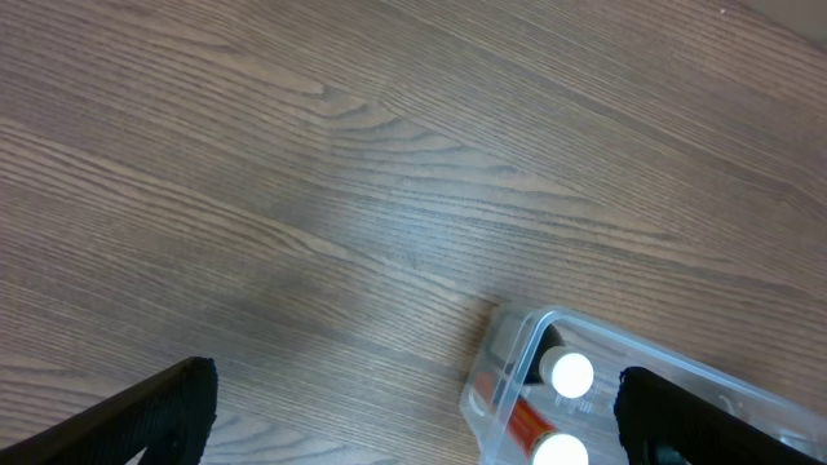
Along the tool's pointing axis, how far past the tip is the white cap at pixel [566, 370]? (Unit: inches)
Roughly 5.4 in.

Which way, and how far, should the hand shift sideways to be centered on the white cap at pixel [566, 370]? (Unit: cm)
About 9.9 cm right, I think.

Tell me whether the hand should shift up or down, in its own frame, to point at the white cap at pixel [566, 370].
Go down.

